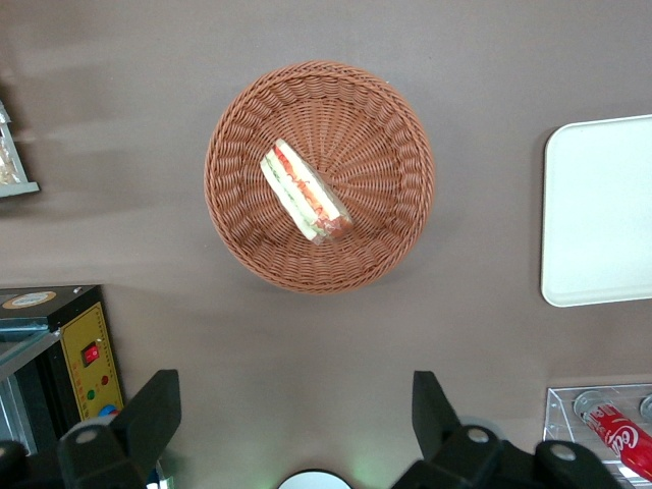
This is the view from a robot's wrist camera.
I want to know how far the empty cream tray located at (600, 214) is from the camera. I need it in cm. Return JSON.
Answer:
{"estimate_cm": 56.1}
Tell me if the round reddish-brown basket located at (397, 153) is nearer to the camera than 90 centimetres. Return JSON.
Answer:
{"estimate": true}
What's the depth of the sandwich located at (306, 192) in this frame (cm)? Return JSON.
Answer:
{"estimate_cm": 46.1}
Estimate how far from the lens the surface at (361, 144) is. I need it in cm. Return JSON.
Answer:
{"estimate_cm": 52.5}
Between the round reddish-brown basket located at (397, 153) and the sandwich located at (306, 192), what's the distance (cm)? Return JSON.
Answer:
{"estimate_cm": 15.0}
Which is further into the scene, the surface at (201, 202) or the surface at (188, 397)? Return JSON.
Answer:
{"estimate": "surface at (188, 397)"}
